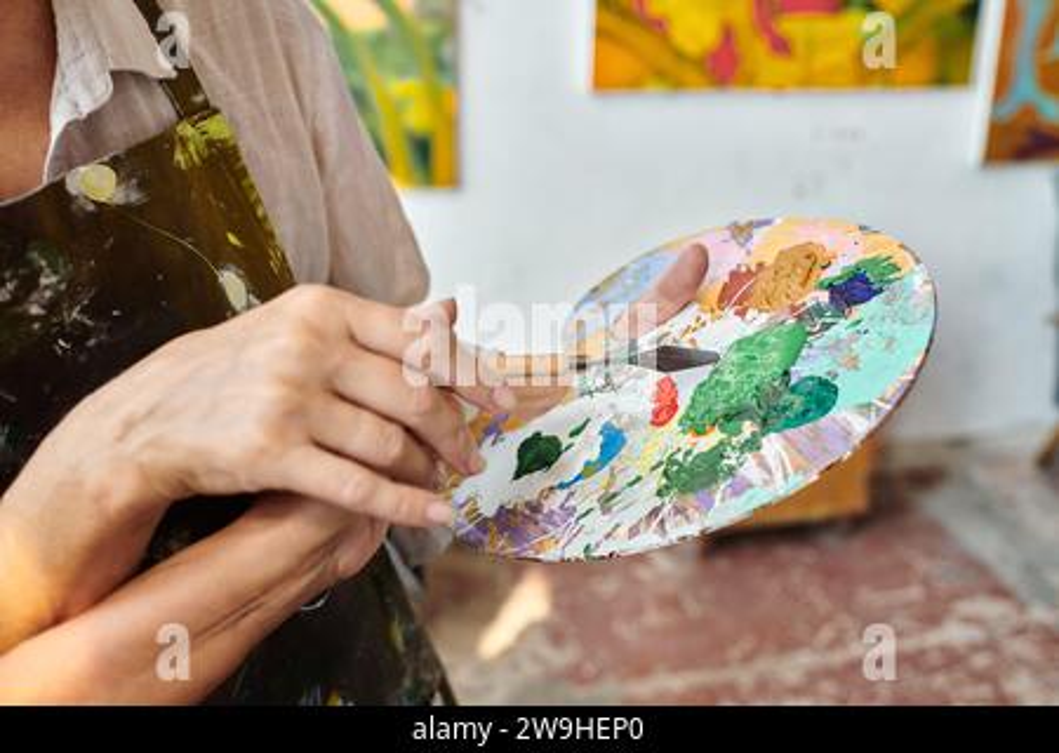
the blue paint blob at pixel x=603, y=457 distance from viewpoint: 69.8 centimetres
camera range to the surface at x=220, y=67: 70.4 centimetres
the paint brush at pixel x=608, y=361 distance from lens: 75.0 centimetres
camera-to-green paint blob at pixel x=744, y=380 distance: 67.5 centimetres
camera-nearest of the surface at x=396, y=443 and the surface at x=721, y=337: the surface at x=396, y=443
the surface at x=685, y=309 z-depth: 74.9 centimetres
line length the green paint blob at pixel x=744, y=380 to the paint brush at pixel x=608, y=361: 9.3 centimetres
